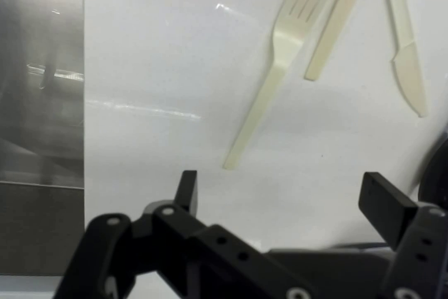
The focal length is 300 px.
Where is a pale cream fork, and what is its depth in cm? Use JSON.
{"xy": [263, 99], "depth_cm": 22.0}
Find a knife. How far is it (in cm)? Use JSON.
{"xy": [410, 74], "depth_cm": 22.6}
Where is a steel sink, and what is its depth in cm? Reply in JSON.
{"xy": [20, 232], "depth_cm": 33.4}
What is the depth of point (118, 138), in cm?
22.1
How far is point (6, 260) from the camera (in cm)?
29.9
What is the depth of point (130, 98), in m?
0.208
